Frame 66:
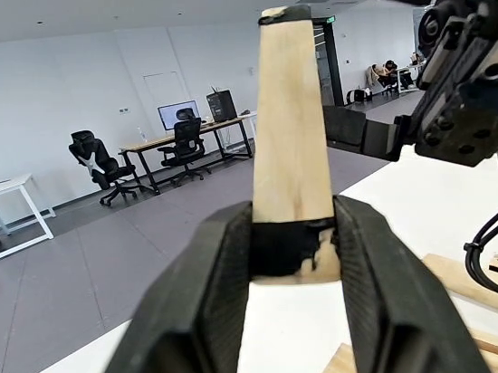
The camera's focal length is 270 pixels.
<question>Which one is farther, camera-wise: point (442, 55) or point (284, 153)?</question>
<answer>point (442, 55)</answer>
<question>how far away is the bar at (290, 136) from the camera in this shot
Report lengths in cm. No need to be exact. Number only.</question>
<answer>10</answer>
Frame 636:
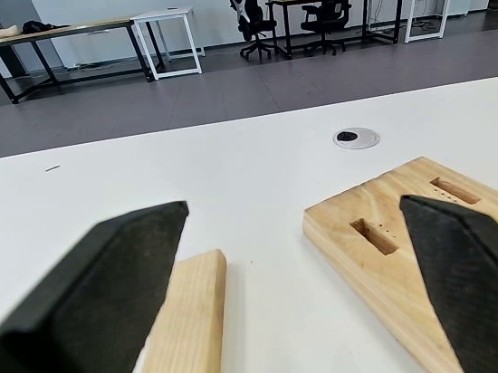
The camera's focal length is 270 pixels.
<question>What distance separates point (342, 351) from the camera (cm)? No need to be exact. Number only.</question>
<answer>16</answer>
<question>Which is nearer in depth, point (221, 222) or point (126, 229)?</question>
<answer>point (126, 229)</answer>
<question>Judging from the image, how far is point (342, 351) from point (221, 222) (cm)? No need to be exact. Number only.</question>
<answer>15</answer>
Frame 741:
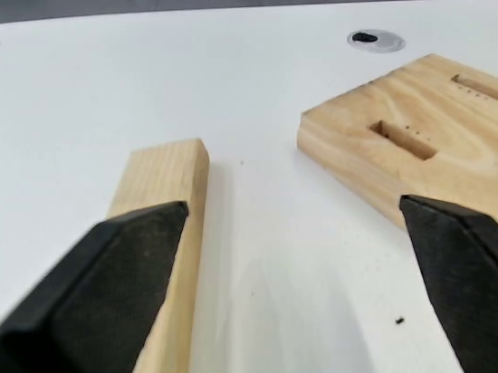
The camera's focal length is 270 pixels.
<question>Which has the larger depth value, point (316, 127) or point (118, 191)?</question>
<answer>point (316, 127)</answer>
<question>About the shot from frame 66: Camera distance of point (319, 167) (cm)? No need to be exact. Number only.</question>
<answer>10</answer>
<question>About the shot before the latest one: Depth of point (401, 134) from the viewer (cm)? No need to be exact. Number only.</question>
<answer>36</answer>
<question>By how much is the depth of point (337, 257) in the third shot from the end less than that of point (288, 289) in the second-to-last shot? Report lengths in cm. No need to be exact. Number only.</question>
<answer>11</answer>
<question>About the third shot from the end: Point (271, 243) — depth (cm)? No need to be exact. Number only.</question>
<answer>9</answer>
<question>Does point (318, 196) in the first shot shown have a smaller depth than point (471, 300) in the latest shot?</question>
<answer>Nope.</answer>
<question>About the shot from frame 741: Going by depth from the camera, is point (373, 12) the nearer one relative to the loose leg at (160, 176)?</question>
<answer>Nope.</answer>
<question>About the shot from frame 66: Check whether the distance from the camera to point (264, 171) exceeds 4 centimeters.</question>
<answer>Yep.</answer>
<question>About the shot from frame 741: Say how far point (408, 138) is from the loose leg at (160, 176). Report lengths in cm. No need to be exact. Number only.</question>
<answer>14</answer>
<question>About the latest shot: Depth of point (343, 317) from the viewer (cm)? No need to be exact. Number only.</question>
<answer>11</answer>
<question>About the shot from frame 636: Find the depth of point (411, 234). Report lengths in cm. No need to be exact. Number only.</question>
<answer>9</answer>
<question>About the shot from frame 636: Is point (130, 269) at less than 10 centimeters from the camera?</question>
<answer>Yep.</answer>
